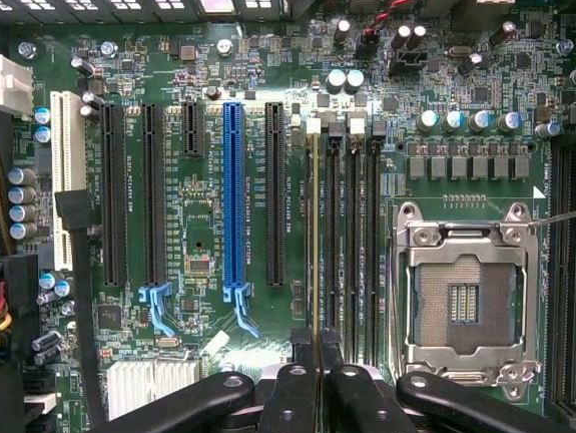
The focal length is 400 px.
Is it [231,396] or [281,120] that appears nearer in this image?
[231,396]

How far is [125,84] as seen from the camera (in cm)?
20.1

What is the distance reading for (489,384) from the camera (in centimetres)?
19.6

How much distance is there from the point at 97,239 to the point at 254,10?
0.453 ft

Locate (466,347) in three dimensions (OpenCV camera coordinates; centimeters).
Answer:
(9.1, 6.6, 19.7)

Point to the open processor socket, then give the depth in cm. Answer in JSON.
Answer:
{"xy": [463, 300], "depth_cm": 19.8}

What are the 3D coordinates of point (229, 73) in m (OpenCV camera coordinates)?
(-0.029, -0.072, 0.200)

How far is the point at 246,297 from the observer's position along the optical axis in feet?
0.664

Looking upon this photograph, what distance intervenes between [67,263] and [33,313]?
37mm

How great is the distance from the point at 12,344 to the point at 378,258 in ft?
0.590

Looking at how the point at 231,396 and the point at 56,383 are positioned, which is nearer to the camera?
the point at 231,396

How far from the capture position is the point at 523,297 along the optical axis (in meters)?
0.194

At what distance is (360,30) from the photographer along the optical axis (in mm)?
197

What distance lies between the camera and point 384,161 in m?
0.199

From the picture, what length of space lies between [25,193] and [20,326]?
0.065 meters

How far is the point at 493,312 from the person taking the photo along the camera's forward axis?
197 mm

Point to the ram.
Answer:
(316, 234)

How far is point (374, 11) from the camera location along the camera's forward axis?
0.634ft
